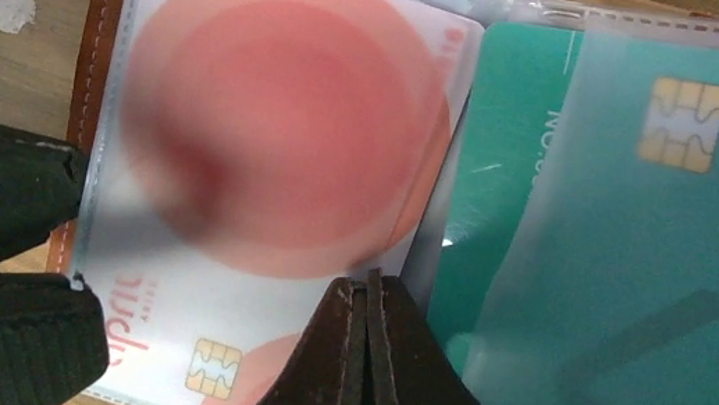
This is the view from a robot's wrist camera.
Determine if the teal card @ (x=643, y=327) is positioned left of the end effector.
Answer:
no
